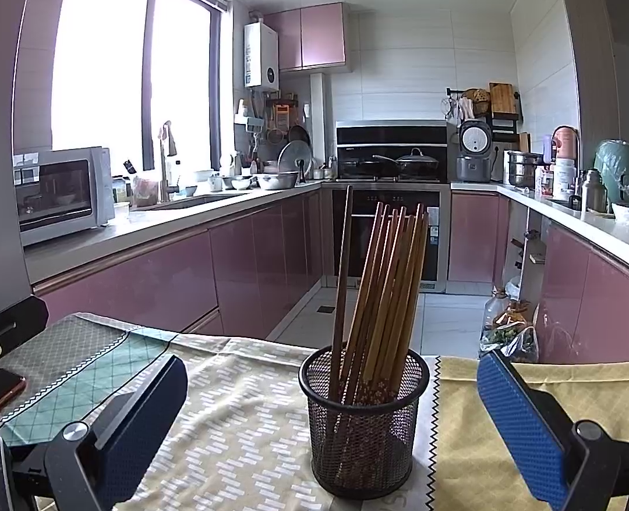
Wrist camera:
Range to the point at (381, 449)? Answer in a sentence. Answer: Relative to the camera, the point at (381, 449) sits at a depth of 0.7 feet.
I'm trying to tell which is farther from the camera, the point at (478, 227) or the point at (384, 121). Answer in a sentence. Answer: Of the pair the point at (478, 227) and the point at (384, 121), the one farther out is the point at (384, 121).
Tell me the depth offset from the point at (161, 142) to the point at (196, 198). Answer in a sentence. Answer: With the point at (161, 142) set to zero depth, the point at (196, 198) sits at 1.1 feet.
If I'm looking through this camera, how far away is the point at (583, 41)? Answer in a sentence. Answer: The camera sees the point at (583, 41) at a depth of 3.9 feet.
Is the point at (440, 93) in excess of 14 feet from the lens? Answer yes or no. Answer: No
